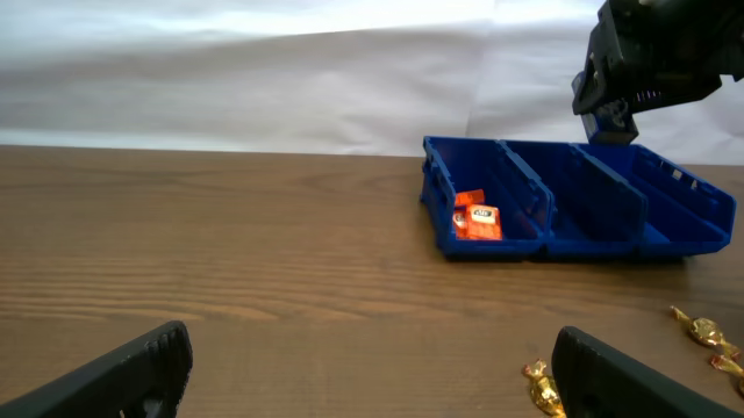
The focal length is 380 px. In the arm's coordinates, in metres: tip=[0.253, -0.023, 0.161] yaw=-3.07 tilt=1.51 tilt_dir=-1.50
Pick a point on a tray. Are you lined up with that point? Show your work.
Tray: at (593, 226)
Spot straight below the gripper: below the image
Error right in the image ~ 0.258 m
Error up in the image ~ 0.319 m
Image right, in the arm's axes = (cos(yaw), sin(yaw)) = (cos(-3.07), sin(-3.07)) = (-0.997, -0.072)
Image up, in the arm's axes = (-sin(yaw), cos(yaw)) = (0.072, -0.997)
Move = error right * image right + error up * image up = 0.258 * (-0.997, -0.072) + 0.319 * (0.072, -0.997) = (-0.234, -0.337) m
Goal = tip + move = (0.253, -0.023) + (-0.234, -0.337) = (0.019, -0.360) m
Length of the move = sqrt((-0.234)**2 + (-0.337)**2) = 0.410 m
Lined up (within 0.02 m)? 0.410 >= 0.02, so no
